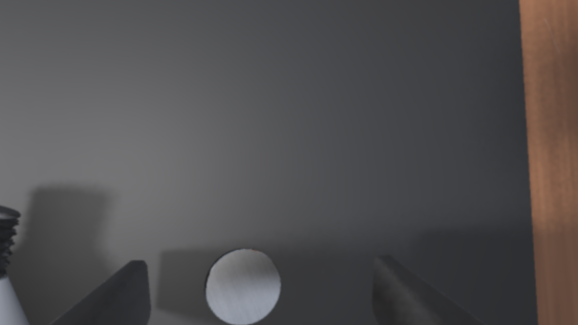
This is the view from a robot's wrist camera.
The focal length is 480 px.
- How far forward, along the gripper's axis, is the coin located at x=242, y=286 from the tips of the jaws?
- ~1.0 cm
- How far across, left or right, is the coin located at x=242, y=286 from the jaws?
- 0.5 cm to the left
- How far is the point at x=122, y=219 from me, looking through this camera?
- ~12.3 cm
